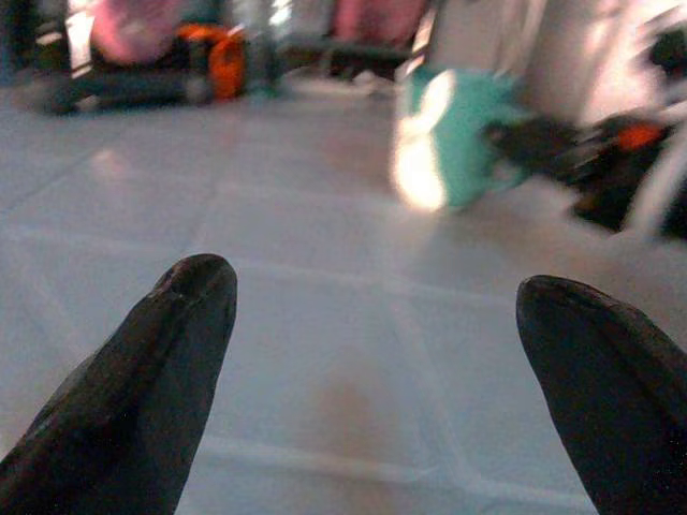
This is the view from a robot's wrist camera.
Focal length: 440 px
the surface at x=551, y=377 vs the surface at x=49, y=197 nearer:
The surface at x=551, y=377
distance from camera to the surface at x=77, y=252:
22 cm
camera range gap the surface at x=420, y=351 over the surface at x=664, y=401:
12 cm
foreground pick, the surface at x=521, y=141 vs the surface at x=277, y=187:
The surface at x=521, y=141
